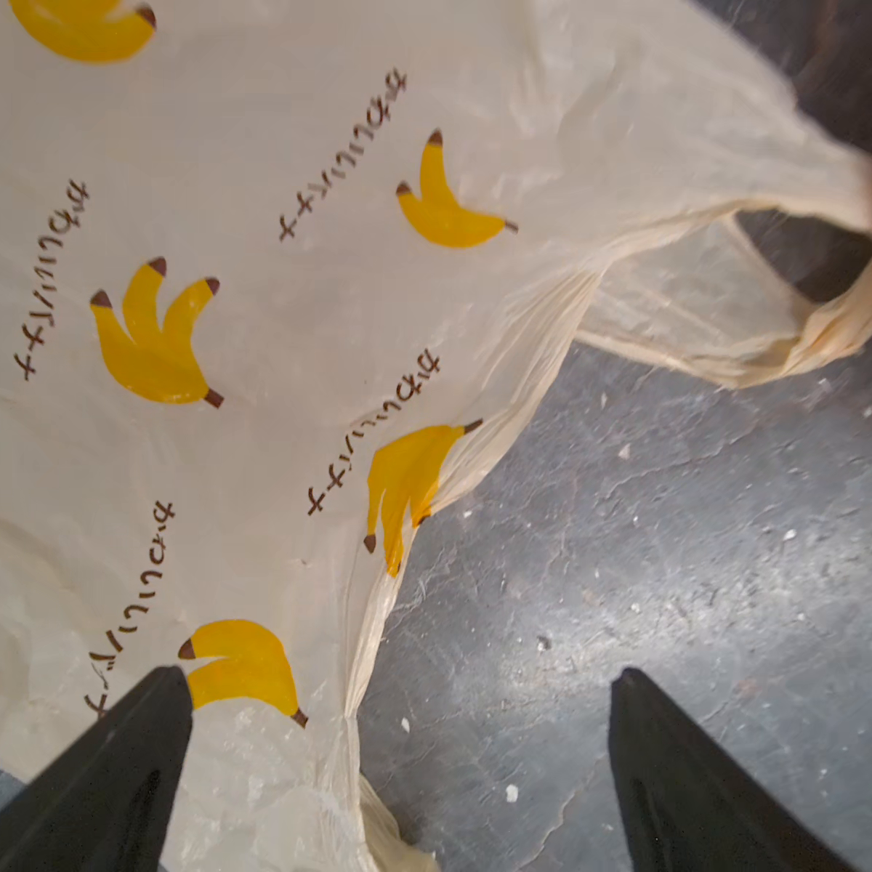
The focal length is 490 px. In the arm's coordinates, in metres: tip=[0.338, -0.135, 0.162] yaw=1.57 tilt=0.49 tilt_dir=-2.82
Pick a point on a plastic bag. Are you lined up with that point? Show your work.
Plastic bag: pixel (216, 226)
Where the gripper would land: (436, 530)
Offset right in the picture ≈ -0.087 m
Offset up in the picture ≈ 0.126 m
Picture right, in the arm's axes = (cos(yaw), sin(yaw)) = (cos(1.57), sin(1.57)) = (0.001, 1.000)
Picture up, in the arm's axes = (-sin(yaw), cos(yaw)) = (-1.000, 0.001)
Move = offset right × picture right + offset up × picture up = -0.087 × (0.001, 1.000) + 0.126 × (-1.000, 0.001) = (-0.126, -0.087) m
New position = tip + move = (0.338, -0.135) + (-0.126, -0.087) = (0.212, -0.222) m
Distance to move = √((-0.126)² + (-0.087)²) = 0.153 m
Lined up (within 0.02 m)? 0.153 ≥ 0.02, so no
